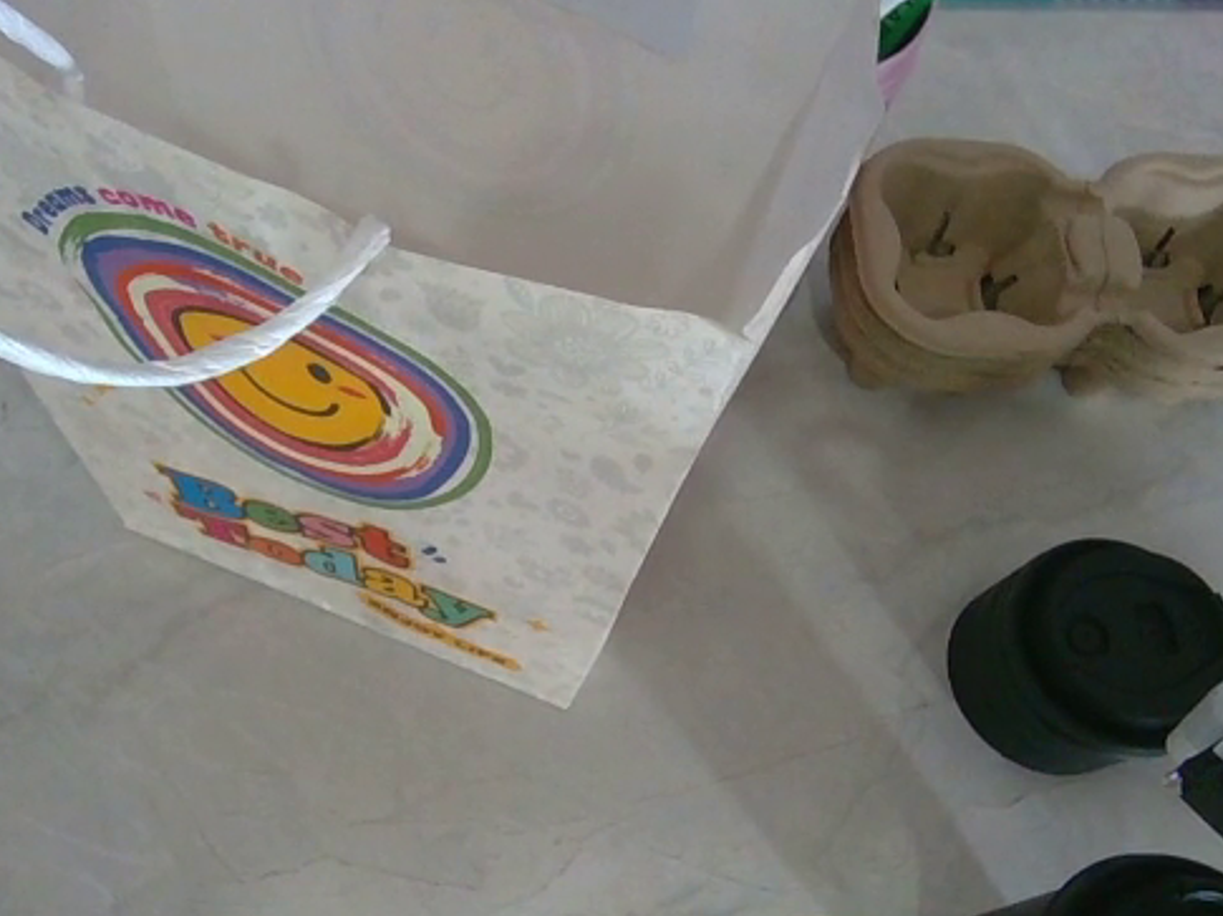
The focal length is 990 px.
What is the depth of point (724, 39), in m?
0.25
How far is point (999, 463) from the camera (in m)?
0.48
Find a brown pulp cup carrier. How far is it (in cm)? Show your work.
Pixel: (1173, 276)
Opposite edges: (1083, 389), (1085, 182)
Apparent span = sqrt((1085 - 1083)^2 + (389 - 182)^2) = 207 px
True span: about 9.4 cm
Depth = focal length * true span / apparent span = 990 * 9.4 / 207 = 45.0 cm
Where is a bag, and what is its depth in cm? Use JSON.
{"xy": [445, 458], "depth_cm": 26.2}
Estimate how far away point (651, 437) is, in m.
0.21
